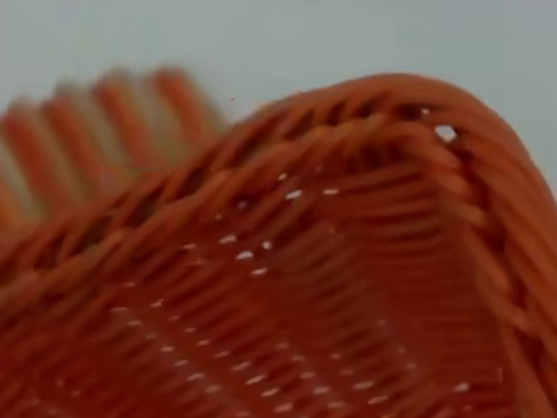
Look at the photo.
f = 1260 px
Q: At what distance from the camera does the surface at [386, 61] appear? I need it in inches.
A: 18.5in.
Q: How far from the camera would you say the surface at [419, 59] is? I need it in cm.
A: 47.0cm.
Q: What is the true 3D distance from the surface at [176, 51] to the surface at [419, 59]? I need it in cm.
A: 9.1cm.
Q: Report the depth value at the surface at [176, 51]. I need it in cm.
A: 47.0cm.
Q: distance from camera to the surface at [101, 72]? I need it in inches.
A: 18.2in.
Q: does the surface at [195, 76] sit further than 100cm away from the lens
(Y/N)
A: N.
